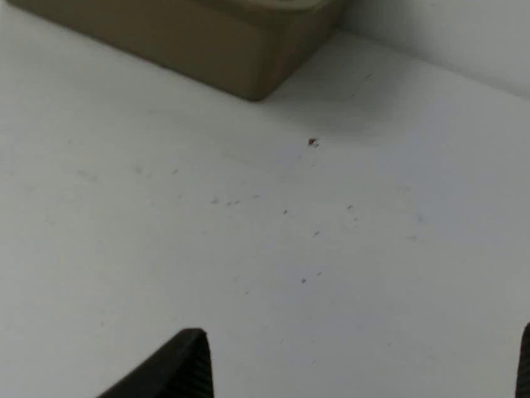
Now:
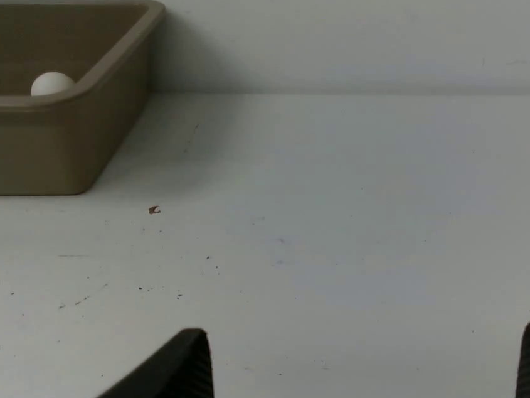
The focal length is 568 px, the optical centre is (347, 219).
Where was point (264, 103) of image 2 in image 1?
[438, 77]
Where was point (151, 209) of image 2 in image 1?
[310, 141]
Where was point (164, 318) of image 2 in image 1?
[298, 247]
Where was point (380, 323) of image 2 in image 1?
[493, 338]
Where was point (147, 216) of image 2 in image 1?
[305, 145]
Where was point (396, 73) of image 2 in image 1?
out of view
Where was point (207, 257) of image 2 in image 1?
[349, 206]
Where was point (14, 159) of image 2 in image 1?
[213, 47]
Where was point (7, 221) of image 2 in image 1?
[185, 101]
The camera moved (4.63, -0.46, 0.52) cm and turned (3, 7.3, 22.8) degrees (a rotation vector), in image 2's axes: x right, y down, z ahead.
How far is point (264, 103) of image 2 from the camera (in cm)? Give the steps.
Same point in image 1: (438, 77)
Lens distortion: small
With the camera's turn undone = (438, 77) rotated by (-3, -7.3, -22.8) degrees = (311, 99)
Shift in x = 311 - 264 = 47 px
Pixels from centre = 311 - 347 = -36 px
Depth = (focal length * move right - pixels from centre * move ahead) / shift = (568 * 4.63 - (-36) * 0.52) / 47 = (2629.84 - (-18.72)) / 47 = 2648.56 / 47 = 56.4 cm
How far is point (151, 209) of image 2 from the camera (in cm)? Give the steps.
Same point in image 1: (310, 141)
Lens distortion: small
With the camera's turn undone = (310, 141) rotated by (-3, -7.3, -22.8) degrees = (216, 204)
Shift in x = 216 - 151 = 65 px
Pixels from centre = 216 - 347 = -131 px
Depth = (focal length * move right - pixels from centre * move ahead) / shift = (568 * 4.63 - (-131) * 0.52) / 65 = (2629.84 - (-68.12)) / 65 = 2697.96 / 65 = 41.5 cm
